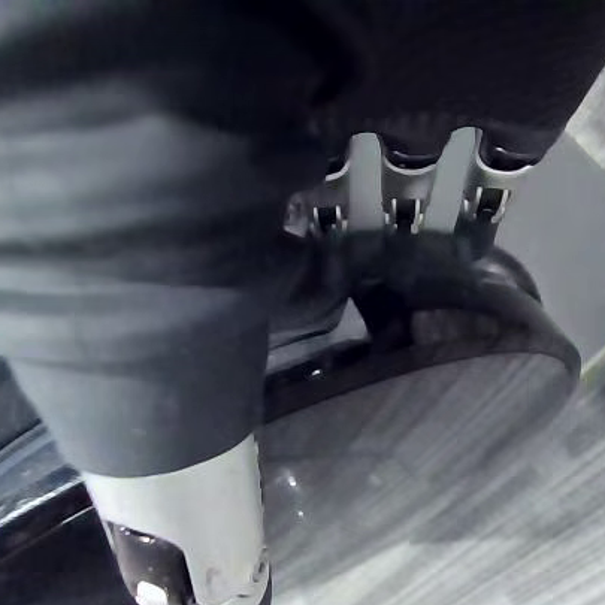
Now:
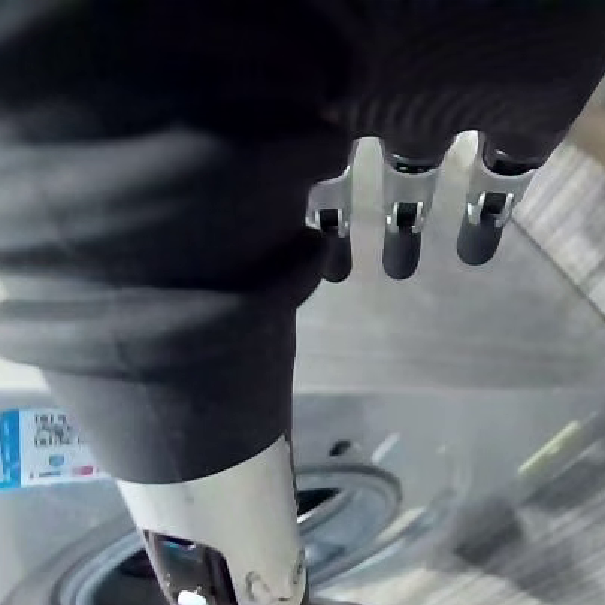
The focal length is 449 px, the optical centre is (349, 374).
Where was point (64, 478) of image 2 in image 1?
out of view
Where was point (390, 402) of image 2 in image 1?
moved
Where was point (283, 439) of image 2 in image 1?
on the gripper
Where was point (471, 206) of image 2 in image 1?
on the gripper
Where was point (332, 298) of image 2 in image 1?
hidden
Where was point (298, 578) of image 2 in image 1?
on the gripper
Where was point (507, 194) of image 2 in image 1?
on the gripper
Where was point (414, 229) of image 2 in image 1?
on the gripper
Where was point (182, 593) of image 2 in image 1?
on the gripper
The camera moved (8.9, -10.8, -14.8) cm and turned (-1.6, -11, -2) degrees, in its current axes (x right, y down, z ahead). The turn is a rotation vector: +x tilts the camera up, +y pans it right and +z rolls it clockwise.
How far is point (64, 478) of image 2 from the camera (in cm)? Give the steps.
Match in image 1: out of view, so can't triangulate
Depth ≈ 24.4 cm
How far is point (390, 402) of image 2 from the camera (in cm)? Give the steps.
Match in image 1: it moved, so can't triangulate
Depth ≈ 33.2 cm
